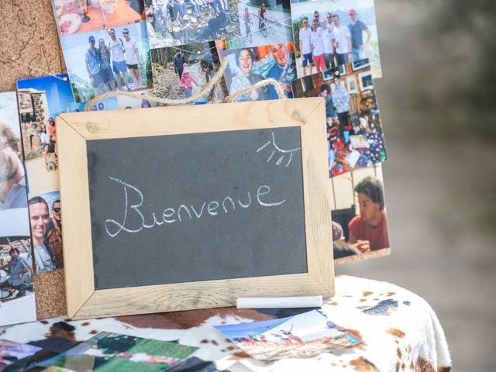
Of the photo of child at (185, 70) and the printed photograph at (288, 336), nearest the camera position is the printed photograph.
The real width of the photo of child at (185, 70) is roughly 67 mm.
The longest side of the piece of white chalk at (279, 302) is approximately 82 mm.
